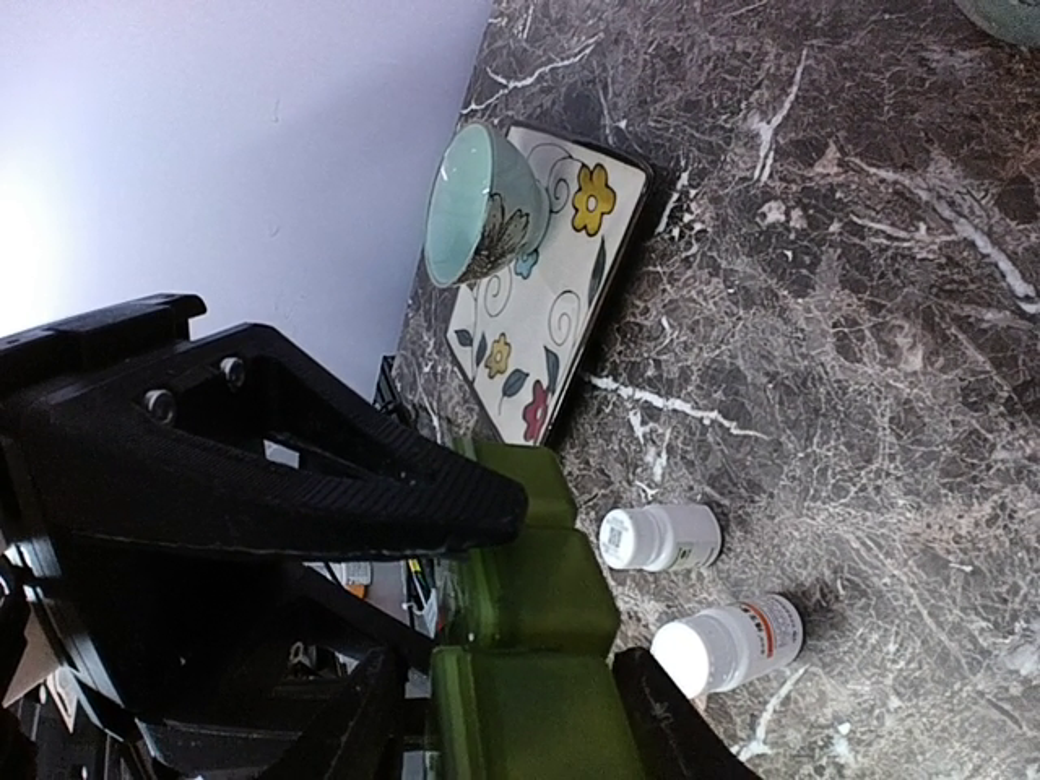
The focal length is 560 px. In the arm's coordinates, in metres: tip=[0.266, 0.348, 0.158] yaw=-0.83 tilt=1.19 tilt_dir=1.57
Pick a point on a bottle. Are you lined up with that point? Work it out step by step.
Bottle: pixel (652, 537)
Spot straight below the gripper: (873, 579)
Gap right in the picture ≈ -0.078 m
Gap up in the picture ≈ 0.021 m
Picture right, in the arm's axes = (cos(yaw), sin(yaw)) = (cos(-0.83), sin(-0.83)) = (0.675, -0.738)
Picture up, in the arm's axes = (-sin(yaw), cos(yaw)) = (0.738, 0.675)
Move = gap right × picture right + gap up × picture up = -0.078 × (0.675, -0.738) + 0.021 × (0.738, 0.675) = (-0.037, 0.072) m
Target = tip + move = (0.266, 0.348) + (-0.037, 0.072) = (0.229, 0.420) m
Length of the move = √((-0.037)² + 0.072²) = 0.081 m
Lined up (within 0.02 m)? 0.081 ≥ 0.02, so no
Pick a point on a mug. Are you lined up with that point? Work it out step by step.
Mug: pixel (489, 203)
Spot straight below the gripper: (873, 579)
Gap right in the picture ≈ -0.164 m
Gap up in the picture ≈ 0.212 m
Picture right, in the arm's axes = (cos(yaw), sin(yaw)) = (cos(-0.83), sin(-0.83)) = (0.675, -0.738)
Picture up, in the arm's axes = (-sin(yaw), cos(yaw)) = (0.738, 0.675)
Move = gap right × picture right + gap up × picture up = -0.164 × (0.675, -0.738) + 0.212 × (0.738, 0.675) = (0.046, 0.264) m
Target = tip + move = (0.266, 0.348) + (0.046, 0.264) = (0.312, 0.612) m
Length of the move = √(0.046² + 0.264²) = 0.268 m
Lined up (within 0.02 m)? 0.268 ≥ 0.02, so no
